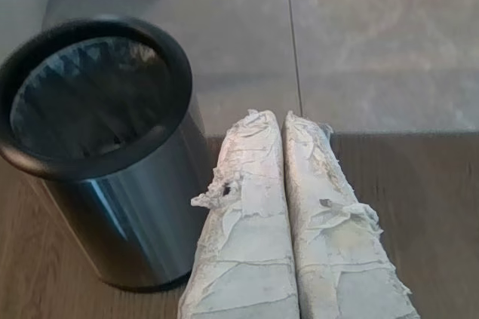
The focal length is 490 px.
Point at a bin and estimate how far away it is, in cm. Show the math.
Pixel: (129, 217)
Opposite edges: (54, 202), (193, 89)
Apparent size = sqrt((193 - 54)**2 + (202 - 89)**2) = 179 px
Physical size ~ 17.7 cm
Depth = focal length * physical size / apparent size = 490 * 17.7 / 179 = 48.5 cm
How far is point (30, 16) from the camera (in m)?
0.933
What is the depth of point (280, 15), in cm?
100.1
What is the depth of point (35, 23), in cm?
95.8
